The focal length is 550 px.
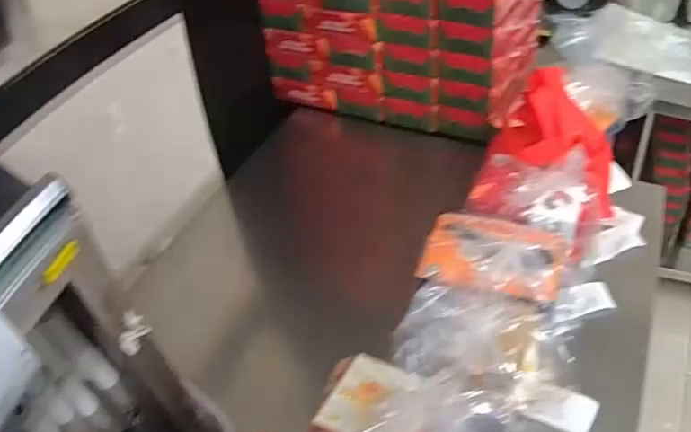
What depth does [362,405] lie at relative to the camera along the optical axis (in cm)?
60.6

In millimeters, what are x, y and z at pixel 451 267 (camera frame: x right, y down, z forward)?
(131, 65, 684)

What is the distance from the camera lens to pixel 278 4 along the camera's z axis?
1.080m

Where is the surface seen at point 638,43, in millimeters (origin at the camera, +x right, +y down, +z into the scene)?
(723, -440, 1202)

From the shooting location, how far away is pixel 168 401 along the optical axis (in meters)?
0.575

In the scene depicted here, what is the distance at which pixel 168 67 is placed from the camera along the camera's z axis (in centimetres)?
85.8

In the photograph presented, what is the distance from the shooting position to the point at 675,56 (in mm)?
1175

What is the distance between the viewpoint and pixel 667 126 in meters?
1.259

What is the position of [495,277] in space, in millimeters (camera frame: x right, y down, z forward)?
(177, 74, 640)

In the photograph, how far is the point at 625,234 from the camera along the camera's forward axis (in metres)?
0.827

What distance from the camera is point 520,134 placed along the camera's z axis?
0.791 meters

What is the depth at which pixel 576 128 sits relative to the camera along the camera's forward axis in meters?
0.755
